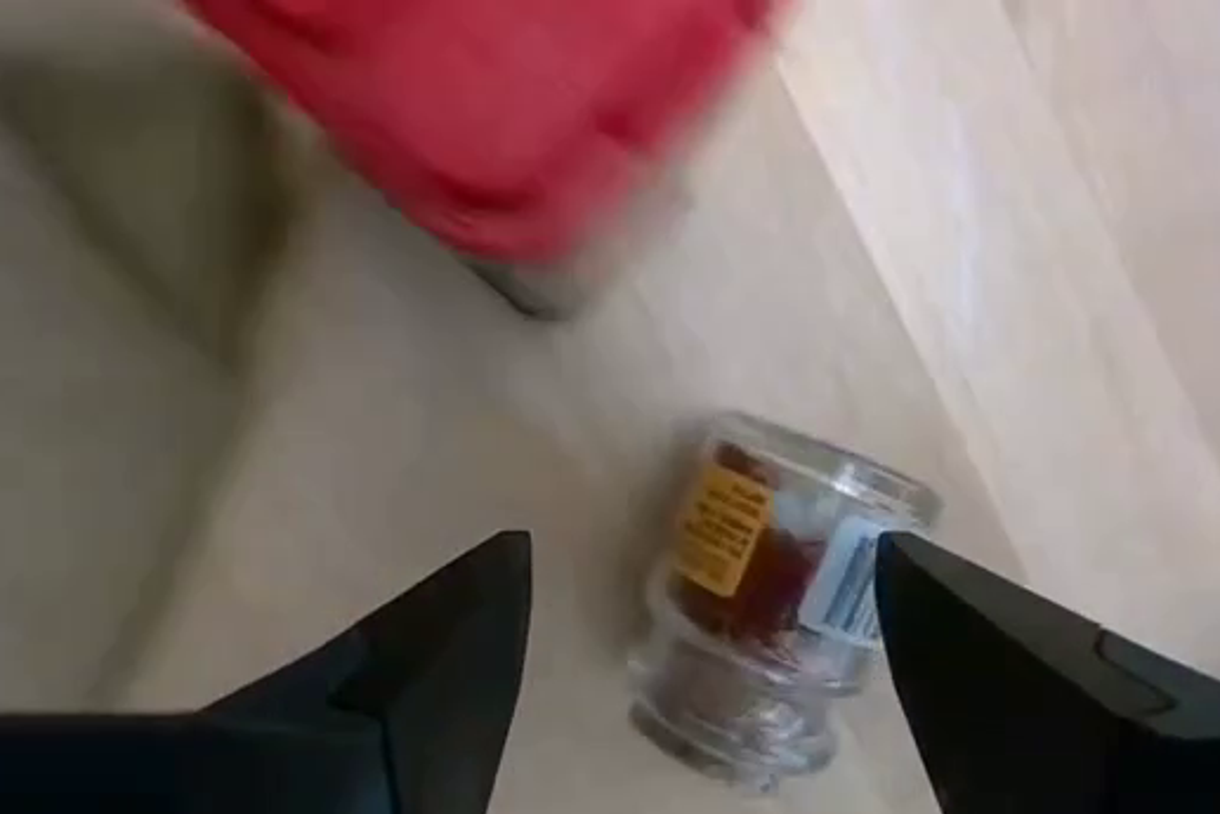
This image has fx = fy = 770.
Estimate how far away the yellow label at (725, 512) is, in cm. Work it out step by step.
Physical size ≈ 2.0 cm
Endpoints: (696, 580), (742, 474)
Size in the image = √((742 - 696)² + (580 - 474)²) = 116 px
Depth = focal length · physical size / size in the image = 770 · 2.0 / 116 = 13.3 cm
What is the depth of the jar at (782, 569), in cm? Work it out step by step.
Physical size ≈ 6.0 cm
Endpoints: (702, 767), (833, 446)
Size in the image = √((833 - 702)² + (767 - 446)²) = 347 px
Depth = focal length · physical size / size in the image = 770 · 6.0 / 347 = 13.3 cm
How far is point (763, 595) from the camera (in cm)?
12.5
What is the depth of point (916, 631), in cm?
9.1
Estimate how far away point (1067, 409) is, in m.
0.16
